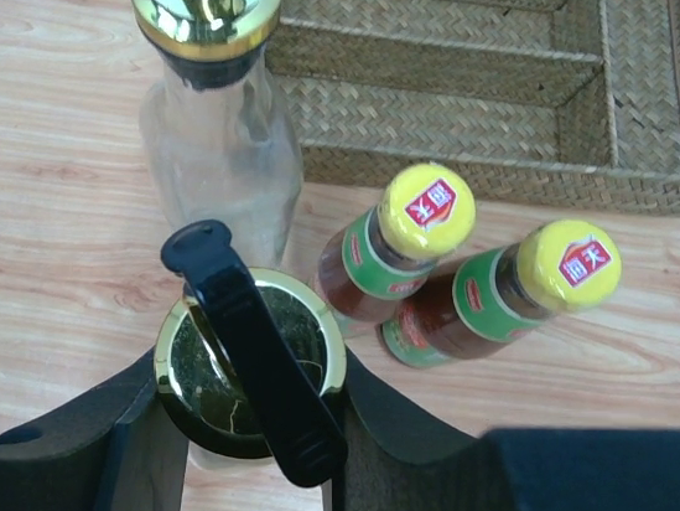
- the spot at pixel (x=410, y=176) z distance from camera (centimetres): 19.1
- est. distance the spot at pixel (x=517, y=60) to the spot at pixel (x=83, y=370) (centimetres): 35.8
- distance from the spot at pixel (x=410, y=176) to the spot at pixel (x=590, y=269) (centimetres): 6.9
